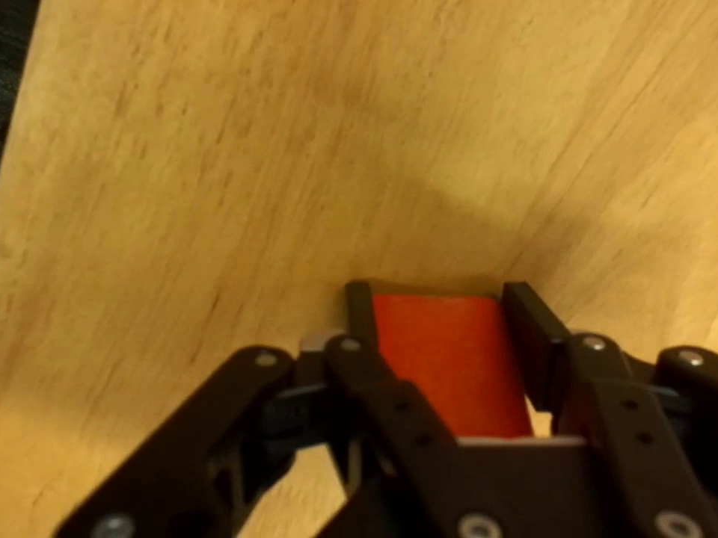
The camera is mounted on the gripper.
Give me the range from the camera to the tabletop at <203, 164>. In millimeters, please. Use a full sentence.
The estimated depth of the tabletop at <203, 164> from the camera is 152 millimeters.

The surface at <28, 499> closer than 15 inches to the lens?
yes

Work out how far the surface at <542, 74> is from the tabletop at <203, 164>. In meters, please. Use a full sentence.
The Euclidean distance from the surface at <542, 74> to the tabletop at <203, 164> measures 0.098 meters.

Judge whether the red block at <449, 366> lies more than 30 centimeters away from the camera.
no

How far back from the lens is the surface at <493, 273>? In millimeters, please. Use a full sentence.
The distance from the camera to the surface at <493, 273> is 171 millimeters.

